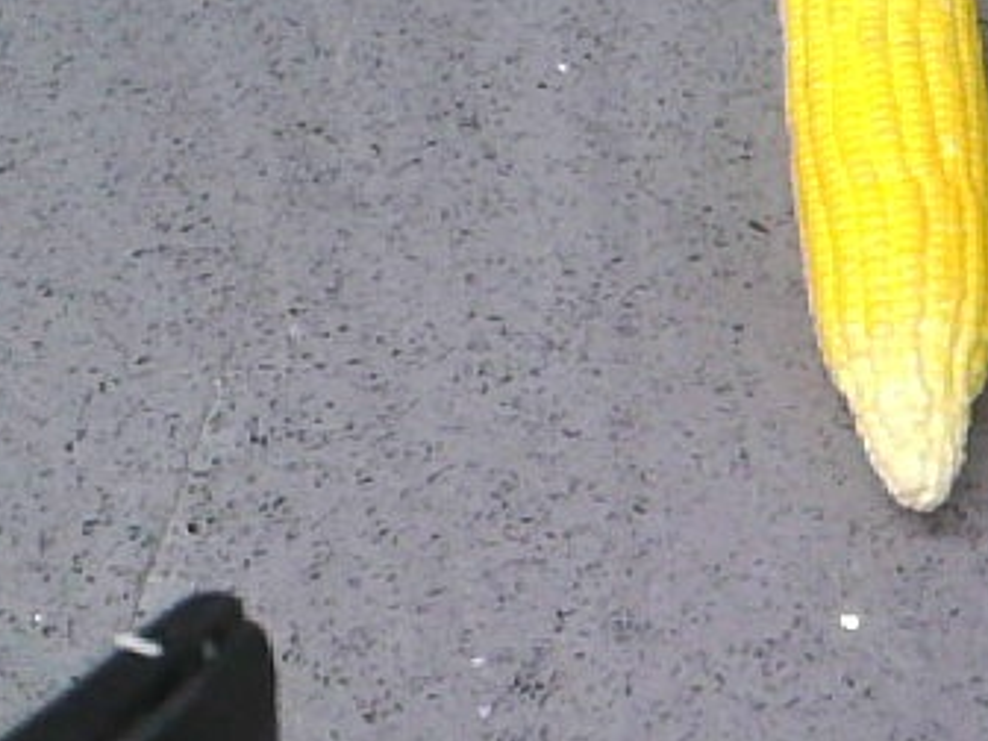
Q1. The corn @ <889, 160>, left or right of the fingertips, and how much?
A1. 3.9 centimeters to the right

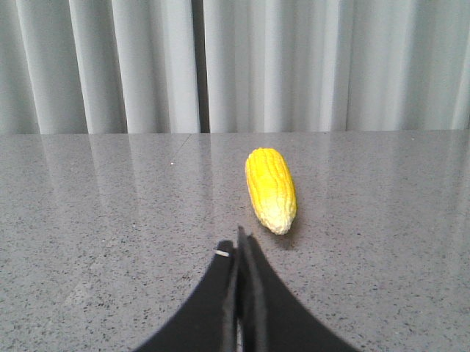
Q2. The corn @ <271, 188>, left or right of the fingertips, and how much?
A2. 3.3 centimeters to the right

